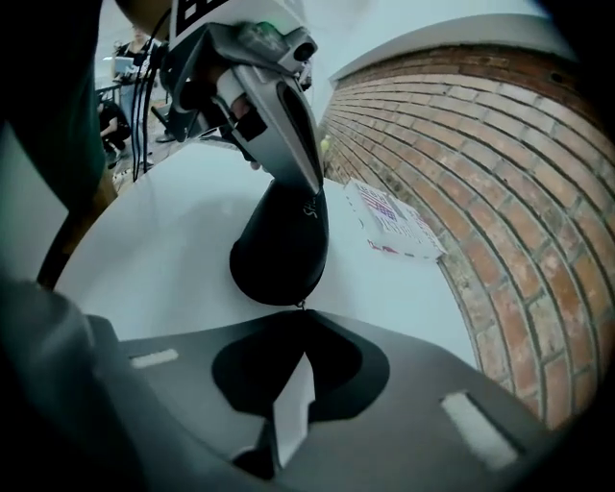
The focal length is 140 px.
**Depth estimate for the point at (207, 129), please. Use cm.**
8.6 cm

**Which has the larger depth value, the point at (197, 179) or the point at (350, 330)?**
The point at (197, 179)

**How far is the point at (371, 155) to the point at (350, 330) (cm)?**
78.3 cm

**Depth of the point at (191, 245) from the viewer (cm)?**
11.1 cm

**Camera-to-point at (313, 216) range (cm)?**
10.9 cm

